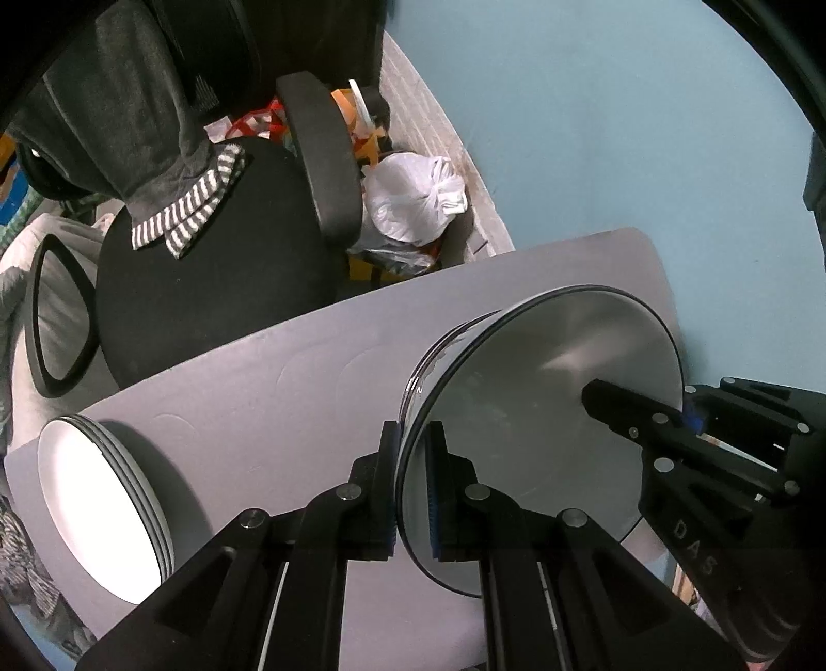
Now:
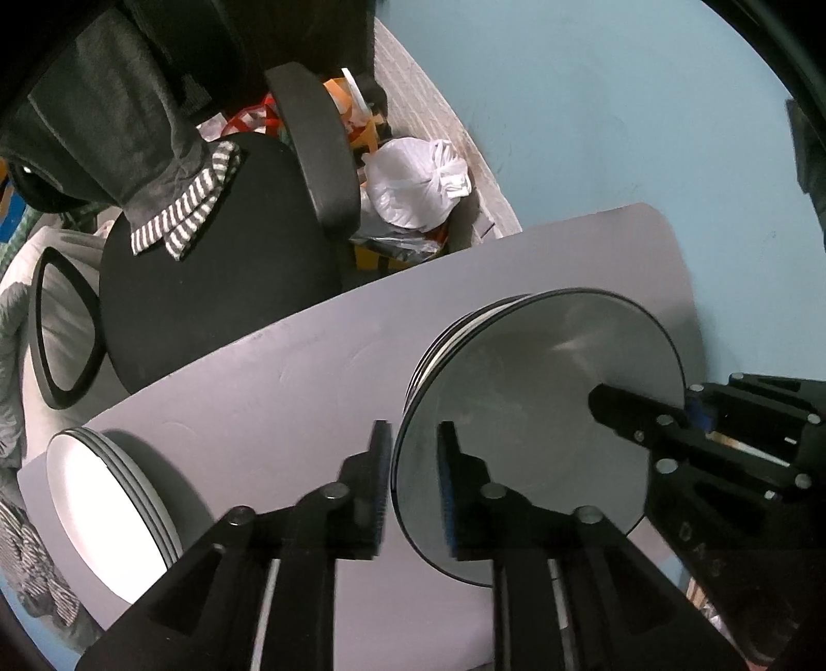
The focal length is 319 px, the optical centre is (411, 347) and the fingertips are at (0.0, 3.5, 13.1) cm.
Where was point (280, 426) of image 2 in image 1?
[279, 423]
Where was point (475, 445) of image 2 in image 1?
[462, 446]
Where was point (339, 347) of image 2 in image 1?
[339, 350]
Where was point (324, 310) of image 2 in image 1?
[325, 315]
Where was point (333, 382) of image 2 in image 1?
[331, 383]
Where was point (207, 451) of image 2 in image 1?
[205, 446]
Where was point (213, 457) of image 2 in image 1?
[210, 452]
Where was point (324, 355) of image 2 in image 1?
[324, 357]
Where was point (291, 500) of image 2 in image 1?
[299, 500]
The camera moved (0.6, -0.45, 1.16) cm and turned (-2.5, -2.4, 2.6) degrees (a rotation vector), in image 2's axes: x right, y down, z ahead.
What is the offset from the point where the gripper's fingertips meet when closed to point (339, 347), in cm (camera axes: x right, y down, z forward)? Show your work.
Same point in image 1: (339, 350)
Lens distortion: small
With the camera's turn undone = (339, 350) rotated by (2.5, 2.4, -2.6) degrees = (353, 339)
Parallax in x = 353 − 339 = 14 px
Pixels from centre = 353 − 411 = -58 px
Depth = (focal length × move right − pixels from centre × move ahead) ÷ parallax = (319 × 0.6 − (-58) × 1.16) ÷ 14 = (191.4 − (-67.28)) ÷ 14 = 258.68 ÷ 14 = 18.5 cm
Right of the camera = (x − centre x) × depth ÷ focal length = (339 − 411) × 18.5 ÷ 319 = -4.2 cm
Down from the camera = (y − centre y) × depth ÷ focal length = (347 − 347) × 18.5 ÷ 319 = 0.0 cm
From the fingertips = (right, down, depth) − fingertips = (-4.2, 0.0, 18.5) − (0.0, 3.5, 13.1) = (-4.2, -3.5, 5.4) cm
Would closing now pinch that exact spot? no
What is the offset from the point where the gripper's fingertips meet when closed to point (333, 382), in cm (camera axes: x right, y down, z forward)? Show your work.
Same point in image 1: (331, 383)
Lens distortion: small
With the camera's turn undone = (331, 383) rotated by (2.5, 2.4, -2.6) degrees = (347, 372)
Parallax in x = 347 − 333 = 14 px
Pixels from centre = 347 − 411 = -64 px
Depth = (focal length × move right − pixels from centre × move ahead) ÷ parallax = (319 × 0.6 − (-64) × 1.16) ÷ 14 = (191.4 − (-74.24)) ÷ 14 = 265.64 ÷ 14 = 19.0 cm
Right of the camera ≈ -4.8 cm
Down from the camera ≈ 2.1 cm
From the fingertips = (right, down, depth) − fingertips = (-4.8, 2.1, 19.0) − (0.0, 3.5, 13.1) = (-4.8, -1.4, 5.9) cm
Would closing now pinch that exact spot? no
